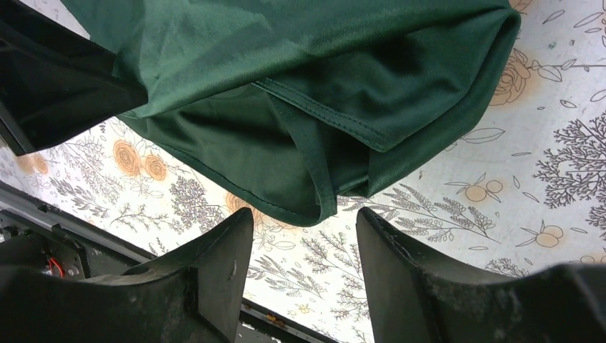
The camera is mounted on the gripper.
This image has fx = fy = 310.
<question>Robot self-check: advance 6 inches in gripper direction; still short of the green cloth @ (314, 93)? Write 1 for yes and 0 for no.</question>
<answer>0</answer>
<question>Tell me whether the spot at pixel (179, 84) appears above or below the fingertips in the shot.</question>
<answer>above</answer>
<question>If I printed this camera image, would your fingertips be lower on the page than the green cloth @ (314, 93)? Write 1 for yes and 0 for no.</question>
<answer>1</answer>
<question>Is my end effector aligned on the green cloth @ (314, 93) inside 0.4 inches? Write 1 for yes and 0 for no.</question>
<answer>0</answer>
